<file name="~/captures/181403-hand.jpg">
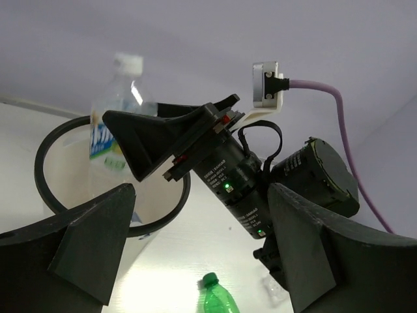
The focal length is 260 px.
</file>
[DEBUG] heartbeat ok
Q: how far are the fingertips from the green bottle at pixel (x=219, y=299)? 41.9 centimeters
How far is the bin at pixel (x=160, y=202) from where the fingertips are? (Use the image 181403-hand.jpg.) 22.5 centimeters
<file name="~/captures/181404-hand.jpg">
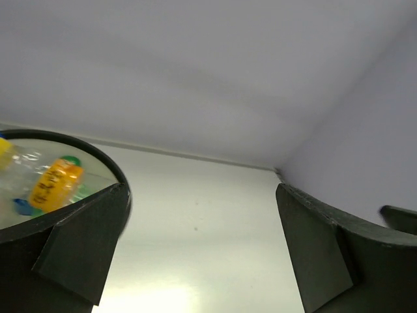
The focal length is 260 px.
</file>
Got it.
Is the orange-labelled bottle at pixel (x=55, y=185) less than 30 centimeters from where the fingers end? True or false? True
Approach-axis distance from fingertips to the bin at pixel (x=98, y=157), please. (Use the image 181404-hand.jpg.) 14.7 centimeters
